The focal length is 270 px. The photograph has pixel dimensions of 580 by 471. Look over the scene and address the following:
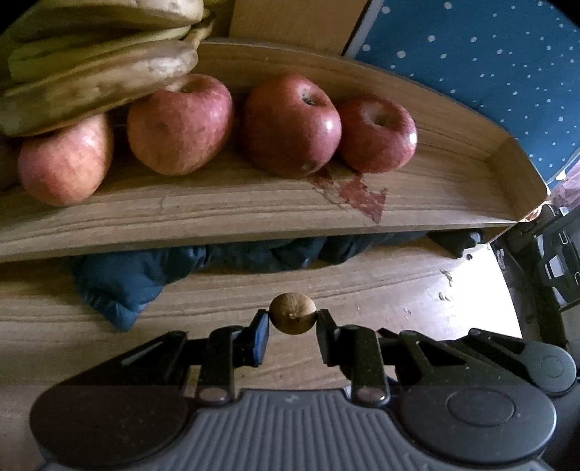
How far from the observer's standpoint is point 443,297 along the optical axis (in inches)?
10.48

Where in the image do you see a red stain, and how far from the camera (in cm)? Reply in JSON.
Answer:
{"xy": [363, 196], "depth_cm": 19.9}

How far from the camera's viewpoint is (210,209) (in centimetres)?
15.6

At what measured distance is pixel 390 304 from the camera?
0.243m

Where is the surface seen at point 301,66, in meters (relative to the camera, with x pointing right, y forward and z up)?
(0.006, 0.161, 0.134)

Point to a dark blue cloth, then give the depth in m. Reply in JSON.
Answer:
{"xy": [131, 279], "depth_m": 0.158}

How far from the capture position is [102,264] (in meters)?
0.145

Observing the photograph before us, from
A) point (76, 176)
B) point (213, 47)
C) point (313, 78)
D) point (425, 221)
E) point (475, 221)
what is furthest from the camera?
point (475, 221)

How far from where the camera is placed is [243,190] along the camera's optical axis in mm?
168

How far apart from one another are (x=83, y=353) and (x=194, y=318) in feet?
0.323

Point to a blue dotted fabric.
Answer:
[489, 58]

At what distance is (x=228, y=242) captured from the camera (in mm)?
171

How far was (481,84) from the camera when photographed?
0.648 feet

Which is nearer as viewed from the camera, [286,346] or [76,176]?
[76,176]

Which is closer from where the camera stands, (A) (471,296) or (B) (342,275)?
(B) (342,275)

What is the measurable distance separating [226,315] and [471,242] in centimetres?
30.0

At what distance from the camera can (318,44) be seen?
0.156 meters

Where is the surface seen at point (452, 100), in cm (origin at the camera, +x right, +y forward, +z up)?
(16.9, 21.3, 15.9)

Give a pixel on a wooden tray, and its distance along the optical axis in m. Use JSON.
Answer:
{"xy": [254, 207], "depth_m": 0.166}

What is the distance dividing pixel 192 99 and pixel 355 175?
136mm

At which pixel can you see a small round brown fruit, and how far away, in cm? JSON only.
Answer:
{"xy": [292, 313], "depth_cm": 14.1}

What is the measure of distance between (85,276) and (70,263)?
2.0cm
